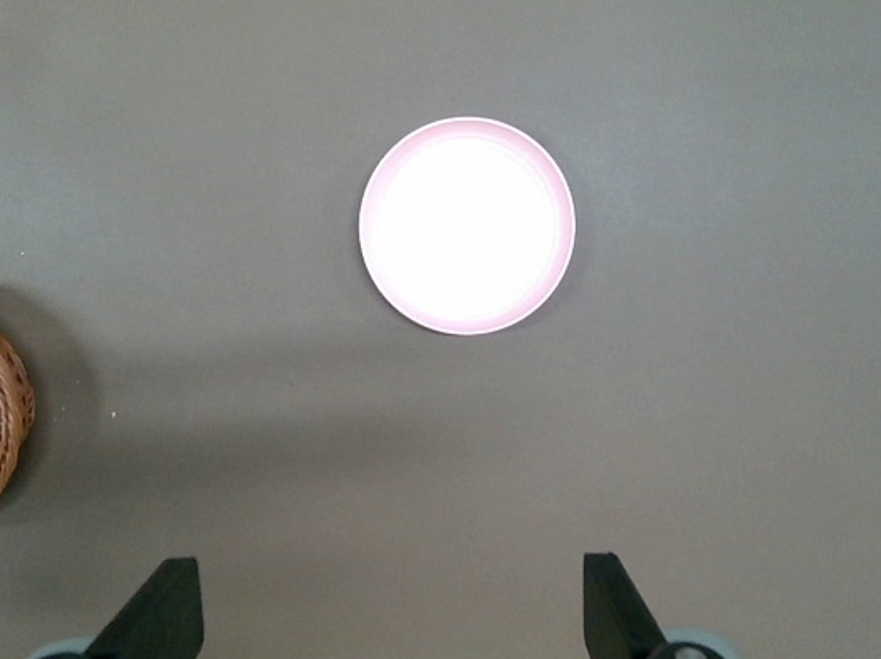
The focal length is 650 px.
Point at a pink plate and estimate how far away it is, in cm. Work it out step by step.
Location: (467, 227)
Opposite edges: (466, 118), (466, 334)
Apparent span = 334 - 118 = 216 px
Physical span ≈ 19.5 cm
Distance from the camera = focal length × physical span / apparent span = 650 × 19.5 / 216 = 58.7 cm
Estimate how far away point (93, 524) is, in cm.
65.5
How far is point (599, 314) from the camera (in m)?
0.615
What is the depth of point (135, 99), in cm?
60.2
